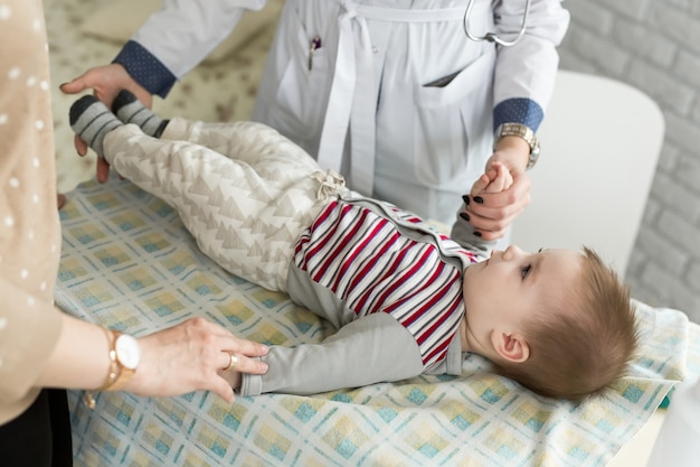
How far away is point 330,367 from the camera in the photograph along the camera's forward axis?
1.05 metres

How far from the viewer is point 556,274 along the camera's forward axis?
45.8 inches

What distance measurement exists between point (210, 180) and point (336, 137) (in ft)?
1.04

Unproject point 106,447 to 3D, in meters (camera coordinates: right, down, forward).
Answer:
(-0.33, 0.29, 1.08)

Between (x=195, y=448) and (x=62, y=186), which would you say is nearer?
(x=195, y=448)

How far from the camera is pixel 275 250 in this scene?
49.1 inches

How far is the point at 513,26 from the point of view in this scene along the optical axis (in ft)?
4.91

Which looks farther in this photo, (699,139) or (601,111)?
(699,139)

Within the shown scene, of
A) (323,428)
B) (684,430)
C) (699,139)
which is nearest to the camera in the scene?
(684,430)

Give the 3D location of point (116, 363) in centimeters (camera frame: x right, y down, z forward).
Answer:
(-23, 13, 78)

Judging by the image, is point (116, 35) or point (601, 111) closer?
point (601, 111)

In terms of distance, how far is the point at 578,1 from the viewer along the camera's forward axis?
2586 millimetres

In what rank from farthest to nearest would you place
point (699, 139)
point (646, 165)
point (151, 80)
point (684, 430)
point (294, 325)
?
point (699, 139) > point (646, 165) > point (151, 80) > point (294, 325) > point (684, 430)

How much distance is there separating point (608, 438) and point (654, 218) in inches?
62.9

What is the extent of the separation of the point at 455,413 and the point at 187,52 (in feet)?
2.86

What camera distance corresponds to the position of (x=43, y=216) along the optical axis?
762 mm

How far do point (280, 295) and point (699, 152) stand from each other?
159 centimetres

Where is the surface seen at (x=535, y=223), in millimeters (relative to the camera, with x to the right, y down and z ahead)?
(426, -23, 1809)

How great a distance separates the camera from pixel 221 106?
2740mm

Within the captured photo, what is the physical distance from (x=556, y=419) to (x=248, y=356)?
425mm

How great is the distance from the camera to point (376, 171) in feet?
5.22

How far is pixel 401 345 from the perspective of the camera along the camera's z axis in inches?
43.9

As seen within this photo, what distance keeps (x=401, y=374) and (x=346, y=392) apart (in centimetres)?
9
